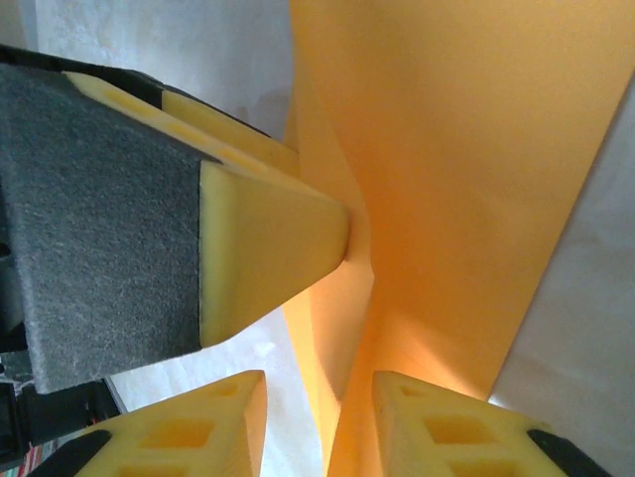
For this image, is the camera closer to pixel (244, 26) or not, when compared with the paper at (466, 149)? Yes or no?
no
